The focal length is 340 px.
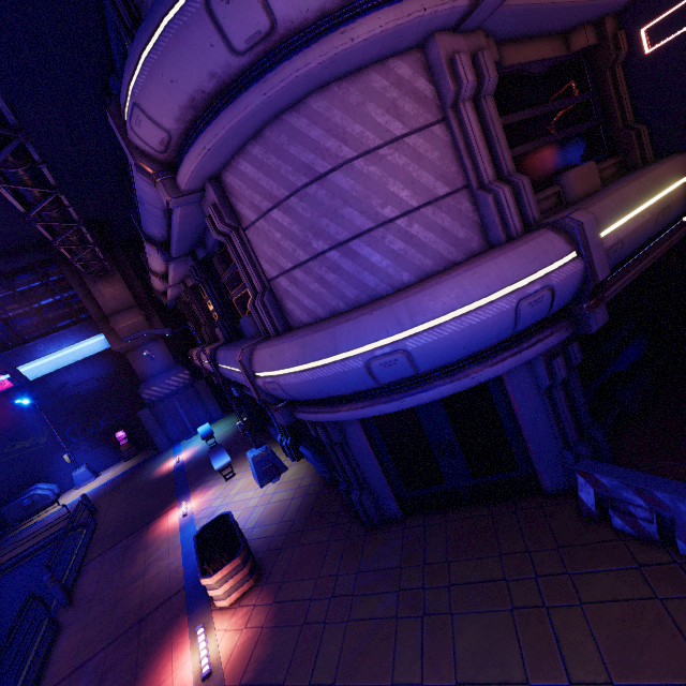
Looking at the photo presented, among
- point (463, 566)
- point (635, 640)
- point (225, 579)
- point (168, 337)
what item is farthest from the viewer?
point (168, 337)

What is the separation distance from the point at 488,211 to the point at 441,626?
623 cm

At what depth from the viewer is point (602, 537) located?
5309mm

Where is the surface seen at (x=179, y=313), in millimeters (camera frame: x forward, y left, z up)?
(23828, 11356, 2048)

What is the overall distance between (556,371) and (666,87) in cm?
639

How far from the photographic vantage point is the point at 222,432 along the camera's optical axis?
741 inches

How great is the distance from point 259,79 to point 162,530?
42.4 ft

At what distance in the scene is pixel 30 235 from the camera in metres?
16.1

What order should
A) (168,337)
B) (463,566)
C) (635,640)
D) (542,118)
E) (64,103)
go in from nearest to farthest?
(635,640), (463,566), (542,118), (64,103), (168,337)

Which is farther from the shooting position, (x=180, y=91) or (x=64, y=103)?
(x=64, y=103)

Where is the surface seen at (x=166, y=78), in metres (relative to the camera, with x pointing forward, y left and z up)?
(4.51, 2.32, 3.48)

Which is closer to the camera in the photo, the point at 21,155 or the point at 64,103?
the point at 21,155

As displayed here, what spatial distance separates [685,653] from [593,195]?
6581mm

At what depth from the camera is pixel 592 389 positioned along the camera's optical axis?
7168mm

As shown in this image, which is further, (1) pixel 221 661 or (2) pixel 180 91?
(1) pixel 221 661

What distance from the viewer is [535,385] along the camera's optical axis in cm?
588

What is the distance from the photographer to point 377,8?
4.08 meters

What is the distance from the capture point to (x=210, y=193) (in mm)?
6148

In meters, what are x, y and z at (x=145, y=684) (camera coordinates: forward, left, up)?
(6.30, 3.64, -6.28)

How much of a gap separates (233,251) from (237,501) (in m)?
8.25

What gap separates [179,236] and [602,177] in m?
9.55

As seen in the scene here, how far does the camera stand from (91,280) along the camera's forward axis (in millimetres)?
17562

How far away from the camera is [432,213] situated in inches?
203
